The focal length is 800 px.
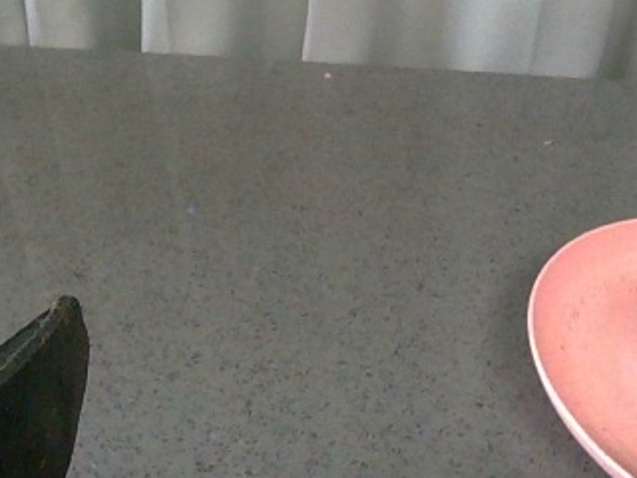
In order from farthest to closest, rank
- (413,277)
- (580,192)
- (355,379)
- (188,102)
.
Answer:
(188,102) > (580,192) > (413,277) > (355,379)

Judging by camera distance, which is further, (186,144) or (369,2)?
(369,2)

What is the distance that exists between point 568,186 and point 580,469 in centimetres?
24.5

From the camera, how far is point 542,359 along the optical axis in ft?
1.309

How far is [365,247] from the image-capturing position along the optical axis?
1.660 feet

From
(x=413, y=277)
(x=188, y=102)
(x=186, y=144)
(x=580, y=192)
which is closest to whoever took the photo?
(x=413, y=277)

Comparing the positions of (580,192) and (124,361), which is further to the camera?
(580,192)

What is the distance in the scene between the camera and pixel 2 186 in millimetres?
568

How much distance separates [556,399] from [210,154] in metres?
0.330

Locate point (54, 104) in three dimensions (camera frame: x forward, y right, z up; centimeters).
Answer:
(67.3, -22.5, 11.5)

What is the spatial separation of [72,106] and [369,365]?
384 millimetres

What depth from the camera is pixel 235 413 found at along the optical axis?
40.0 centimetres

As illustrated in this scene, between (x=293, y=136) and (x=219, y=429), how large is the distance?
11.48 inches

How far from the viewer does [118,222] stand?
53.3 centimetres

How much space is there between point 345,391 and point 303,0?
1.370 ft

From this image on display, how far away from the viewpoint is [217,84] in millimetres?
703

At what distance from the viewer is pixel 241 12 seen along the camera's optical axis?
720 mm

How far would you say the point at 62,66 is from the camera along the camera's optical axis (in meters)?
0.735

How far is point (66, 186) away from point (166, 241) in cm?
10.6

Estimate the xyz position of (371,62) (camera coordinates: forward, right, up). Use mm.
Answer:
(734, 50, 165)

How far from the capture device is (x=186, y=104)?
2.208 ft

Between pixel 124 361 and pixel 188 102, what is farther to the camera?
pixel 188 102

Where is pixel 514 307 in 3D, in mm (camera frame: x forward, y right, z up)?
(460, 112, -39)
